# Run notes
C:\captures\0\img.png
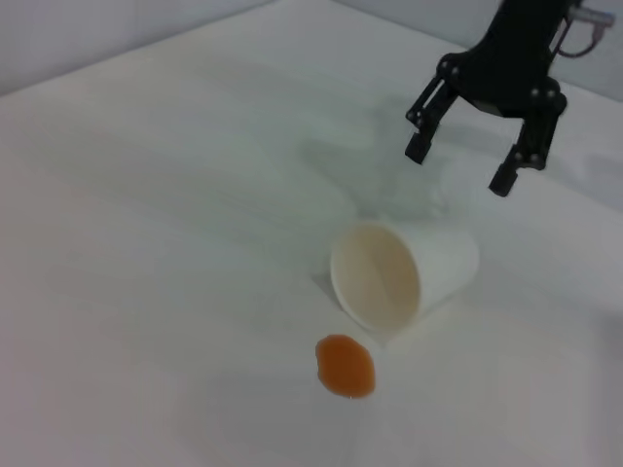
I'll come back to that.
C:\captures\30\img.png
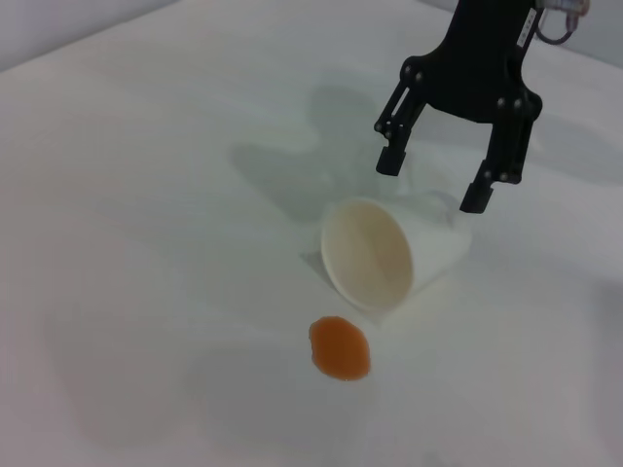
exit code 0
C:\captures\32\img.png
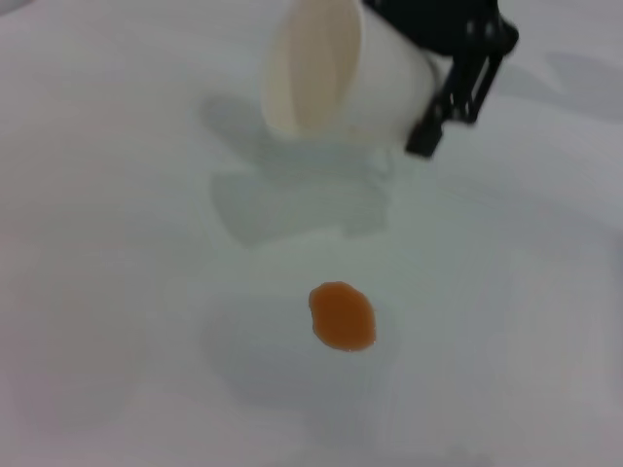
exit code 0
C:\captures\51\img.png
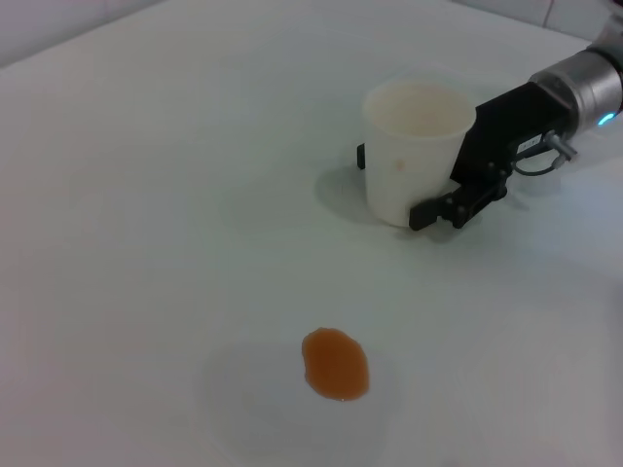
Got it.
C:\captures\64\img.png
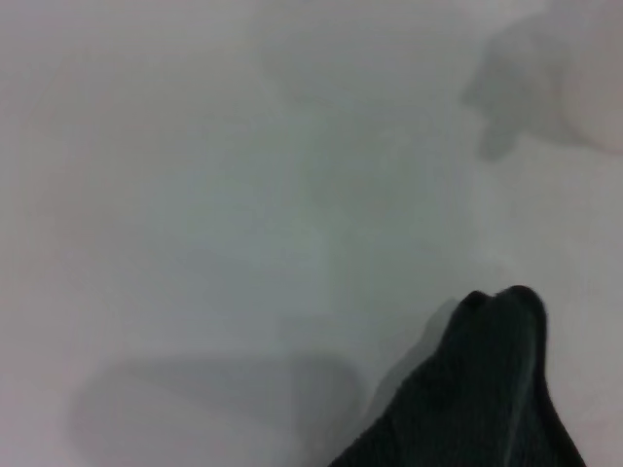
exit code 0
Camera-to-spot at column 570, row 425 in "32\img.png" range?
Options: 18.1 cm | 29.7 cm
29.7 cm
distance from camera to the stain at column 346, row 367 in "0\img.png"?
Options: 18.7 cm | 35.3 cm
35.3 cm
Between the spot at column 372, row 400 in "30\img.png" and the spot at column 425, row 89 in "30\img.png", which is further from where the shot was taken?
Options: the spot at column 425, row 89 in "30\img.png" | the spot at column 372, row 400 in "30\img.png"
the spot at column 425, row 89 in "30\img.png"
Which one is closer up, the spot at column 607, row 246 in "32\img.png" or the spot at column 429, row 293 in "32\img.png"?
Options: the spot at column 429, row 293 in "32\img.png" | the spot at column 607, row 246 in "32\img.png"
the spot at column 429, row 293 in "32\img.png"
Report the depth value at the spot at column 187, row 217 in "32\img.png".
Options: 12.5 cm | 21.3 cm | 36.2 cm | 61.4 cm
36.2 cm
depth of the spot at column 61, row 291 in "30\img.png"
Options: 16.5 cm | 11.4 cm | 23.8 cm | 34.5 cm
34.5 cm
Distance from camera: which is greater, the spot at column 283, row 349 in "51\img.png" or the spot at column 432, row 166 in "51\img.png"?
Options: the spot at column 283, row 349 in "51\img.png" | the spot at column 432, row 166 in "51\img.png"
the spot at column 432, row 166 in "51\img.png"
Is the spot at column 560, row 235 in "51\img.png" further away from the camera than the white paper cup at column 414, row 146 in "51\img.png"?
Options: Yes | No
Yes
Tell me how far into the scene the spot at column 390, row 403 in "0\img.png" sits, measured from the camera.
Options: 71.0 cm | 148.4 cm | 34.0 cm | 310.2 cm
34.0 cm
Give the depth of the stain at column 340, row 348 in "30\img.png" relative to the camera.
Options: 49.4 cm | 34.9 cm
34.9 cm
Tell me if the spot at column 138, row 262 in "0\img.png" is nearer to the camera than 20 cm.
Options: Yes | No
No
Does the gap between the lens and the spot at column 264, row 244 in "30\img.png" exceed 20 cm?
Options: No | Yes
Yes
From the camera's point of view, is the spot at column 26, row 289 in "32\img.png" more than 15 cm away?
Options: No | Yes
Yes
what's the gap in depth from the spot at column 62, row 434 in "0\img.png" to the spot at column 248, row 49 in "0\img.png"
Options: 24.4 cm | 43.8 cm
43.8 cm
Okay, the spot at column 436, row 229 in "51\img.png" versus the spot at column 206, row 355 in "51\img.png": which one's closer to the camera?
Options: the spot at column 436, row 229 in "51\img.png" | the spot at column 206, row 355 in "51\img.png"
the spot at column 206, row 355 in "51\img.png"
